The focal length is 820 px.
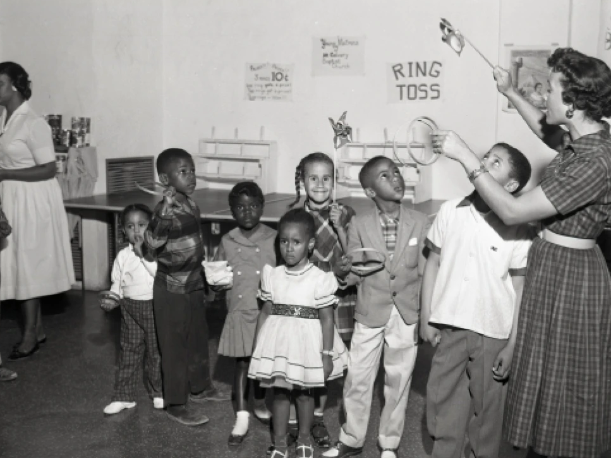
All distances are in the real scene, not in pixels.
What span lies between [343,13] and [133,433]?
3.64 metres

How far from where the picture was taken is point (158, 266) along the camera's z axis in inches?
152

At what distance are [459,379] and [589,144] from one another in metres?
1.01

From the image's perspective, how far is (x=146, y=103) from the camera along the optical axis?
6776mm

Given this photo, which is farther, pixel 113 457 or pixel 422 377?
pixel 422 377

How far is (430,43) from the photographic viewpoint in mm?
5887

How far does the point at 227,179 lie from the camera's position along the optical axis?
663 cm

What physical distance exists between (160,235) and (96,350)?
1.64 meters

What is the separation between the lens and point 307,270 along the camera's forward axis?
333 centimetres

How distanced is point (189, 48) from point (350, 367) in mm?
4127

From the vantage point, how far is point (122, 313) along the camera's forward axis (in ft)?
13.1

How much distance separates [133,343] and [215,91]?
10.5 feet

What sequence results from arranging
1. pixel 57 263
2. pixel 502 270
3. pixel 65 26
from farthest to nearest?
pixel 65 26 > pixel 57 263 > pixel 502 270

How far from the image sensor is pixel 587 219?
2723 millimetres

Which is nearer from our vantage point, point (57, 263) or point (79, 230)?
point (57, 263)

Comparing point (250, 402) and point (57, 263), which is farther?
point (57, 263)

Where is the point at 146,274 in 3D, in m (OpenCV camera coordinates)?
(-0.77, 0.22, 3.98)

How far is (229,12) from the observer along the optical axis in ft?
21.5

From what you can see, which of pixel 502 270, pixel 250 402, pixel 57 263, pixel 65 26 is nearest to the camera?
pixel 502 270

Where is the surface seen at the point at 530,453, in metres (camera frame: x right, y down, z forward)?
(0.91, 0.91, 3.33)

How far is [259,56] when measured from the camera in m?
6.52

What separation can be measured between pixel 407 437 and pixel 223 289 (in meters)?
1.07

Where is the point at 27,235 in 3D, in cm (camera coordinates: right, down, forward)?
(-170, 4, 501)
